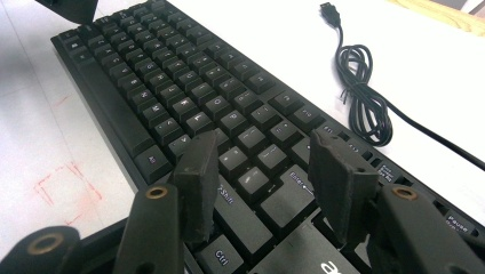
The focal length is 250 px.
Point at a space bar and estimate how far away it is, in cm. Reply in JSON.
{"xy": [132, 134], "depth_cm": 16.6}
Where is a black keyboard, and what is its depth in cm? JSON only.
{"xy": [171, 86], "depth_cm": 19.0}
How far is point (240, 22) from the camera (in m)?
0.29
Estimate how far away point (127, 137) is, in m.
0.17
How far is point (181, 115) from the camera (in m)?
0.17
